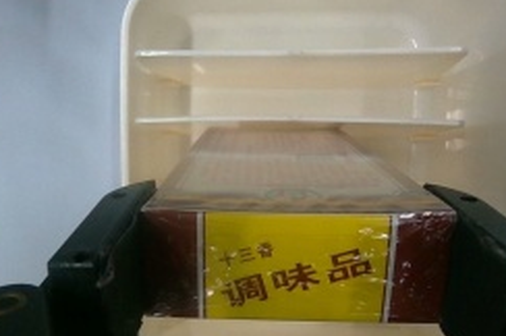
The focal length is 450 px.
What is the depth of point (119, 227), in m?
0.08
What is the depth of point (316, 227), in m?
0.08
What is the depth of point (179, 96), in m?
0.23
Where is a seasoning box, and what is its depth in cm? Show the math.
Location: (295, 258)
Endpoints: (144, 225), (453, 225)
Span in the image = 453 − 144 = 309 px
Actual span ≈ 5.6 cm
Distance = focal length × actual span ÷ span in the image = 450 × 5.6 ÷ 309 = 8.2 cm
